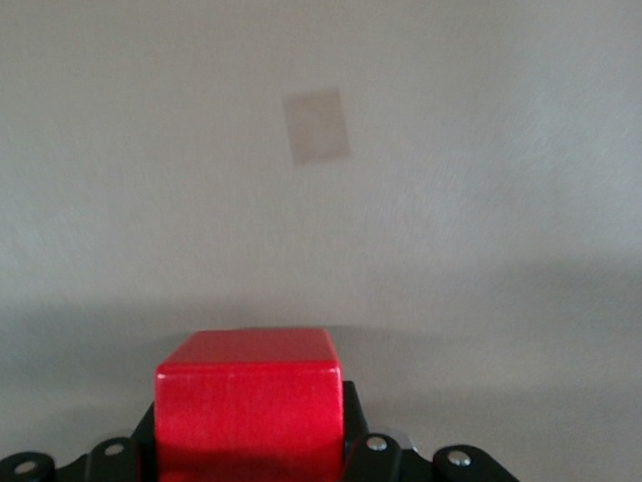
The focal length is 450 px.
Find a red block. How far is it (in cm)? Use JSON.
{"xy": [250, 404], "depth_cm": 11.4}
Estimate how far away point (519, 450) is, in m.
0.18
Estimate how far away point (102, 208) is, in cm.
18.4
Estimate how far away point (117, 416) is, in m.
0.18
